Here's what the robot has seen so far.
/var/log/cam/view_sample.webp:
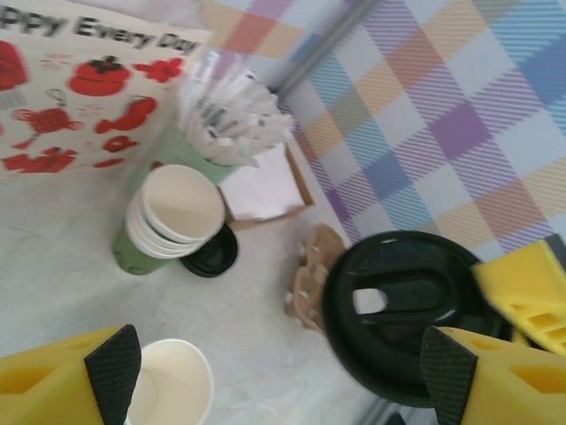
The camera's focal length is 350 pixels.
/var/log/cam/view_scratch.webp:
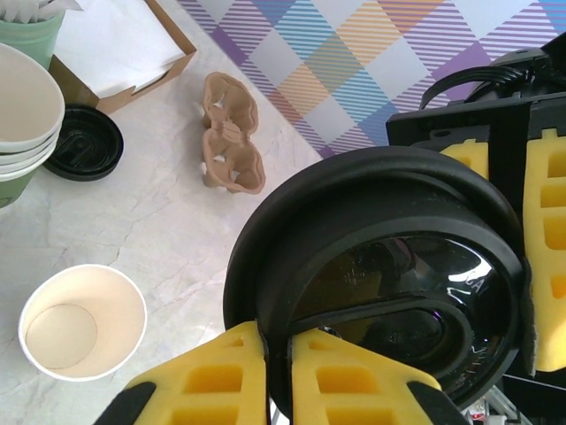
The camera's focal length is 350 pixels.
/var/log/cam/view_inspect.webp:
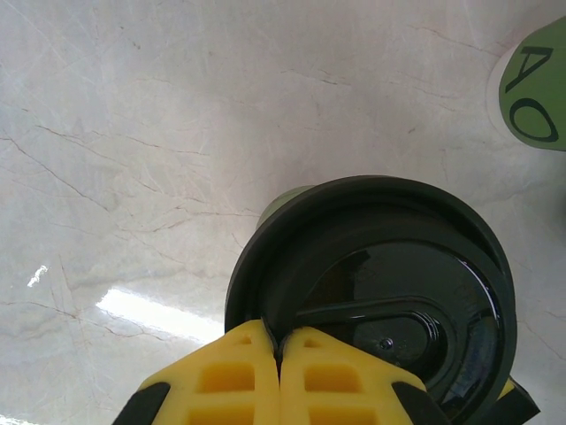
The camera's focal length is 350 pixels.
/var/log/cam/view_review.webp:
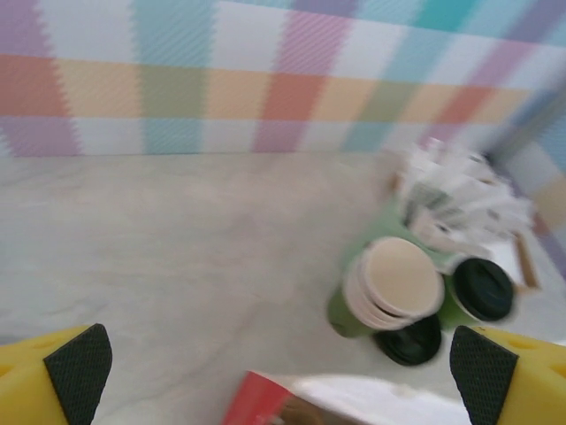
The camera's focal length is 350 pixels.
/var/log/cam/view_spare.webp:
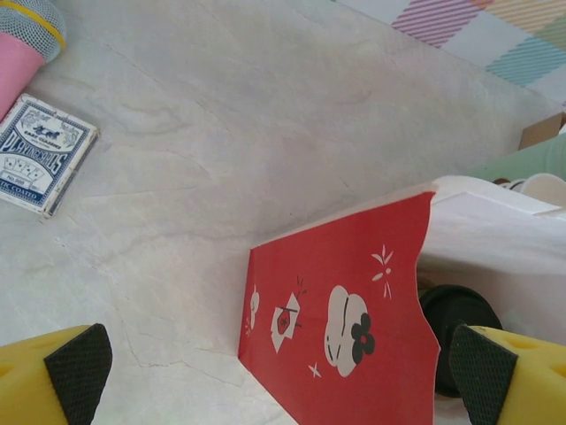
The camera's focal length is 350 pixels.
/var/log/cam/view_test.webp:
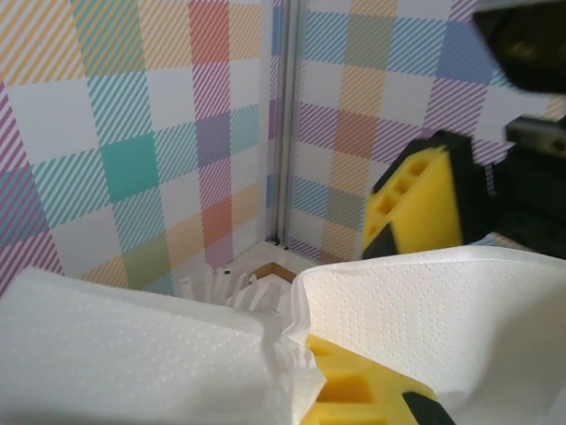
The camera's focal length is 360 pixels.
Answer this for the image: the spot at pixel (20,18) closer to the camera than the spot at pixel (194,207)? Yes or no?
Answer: Yes.
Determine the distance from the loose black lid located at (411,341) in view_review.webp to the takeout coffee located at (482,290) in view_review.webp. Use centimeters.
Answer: 11.7 centimetres.
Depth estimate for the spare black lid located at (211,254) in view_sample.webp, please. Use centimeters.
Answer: 51.1 centimetres.
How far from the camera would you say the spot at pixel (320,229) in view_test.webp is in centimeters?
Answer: 90.2 centimetres.
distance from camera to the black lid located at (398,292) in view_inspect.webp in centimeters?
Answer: 9.1 centimetres.
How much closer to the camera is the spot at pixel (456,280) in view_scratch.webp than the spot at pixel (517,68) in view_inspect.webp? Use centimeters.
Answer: 9.3 centimetres.
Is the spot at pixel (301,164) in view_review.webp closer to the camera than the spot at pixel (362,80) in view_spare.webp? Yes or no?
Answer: No.
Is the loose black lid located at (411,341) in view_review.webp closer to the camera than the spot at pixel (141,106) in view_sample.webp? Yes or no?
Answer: No.
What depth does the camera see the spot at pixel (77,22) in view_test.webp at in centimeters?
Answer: 41.4 centimetres.
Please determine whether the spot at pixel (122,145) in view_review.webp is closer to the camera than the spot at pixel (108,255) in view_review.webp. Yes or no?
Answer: No.
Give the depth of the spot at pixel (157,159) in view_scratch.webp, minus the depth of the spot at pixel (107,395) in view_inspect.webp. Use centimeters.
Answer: 27.6 centimetres.
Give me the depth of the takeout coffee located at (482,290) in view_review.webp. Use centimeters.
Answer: 42.8 centimetres.
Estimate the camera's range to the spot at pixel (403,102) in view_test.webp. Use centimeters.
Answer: 68.0 centimetres.
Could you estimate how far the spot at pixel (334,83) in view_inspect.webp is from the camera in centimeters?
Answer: 19.4 centimetres.
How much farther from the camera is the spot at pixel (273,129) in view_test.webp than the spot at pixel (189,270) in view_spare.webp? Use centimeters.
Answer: 48.2 centimetres.
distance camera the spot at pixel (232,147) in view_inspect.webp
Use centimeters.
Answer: 19.5 centimetres.
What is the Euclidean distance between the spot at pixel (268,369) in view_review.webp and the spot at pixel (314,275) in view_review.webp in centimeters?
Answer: 14.7 centimetres.
